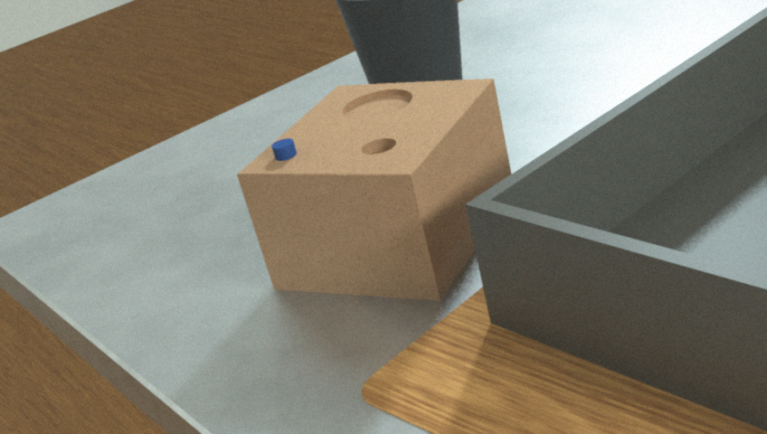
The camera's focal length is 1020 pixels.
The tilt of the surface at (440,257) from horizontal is 90°.
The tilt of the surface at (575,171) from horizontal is 90°.
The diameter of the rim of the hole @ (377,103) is 38 mm.
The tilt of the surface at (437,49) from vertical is 7°.
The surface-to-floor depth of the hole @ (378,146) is 6 mm.
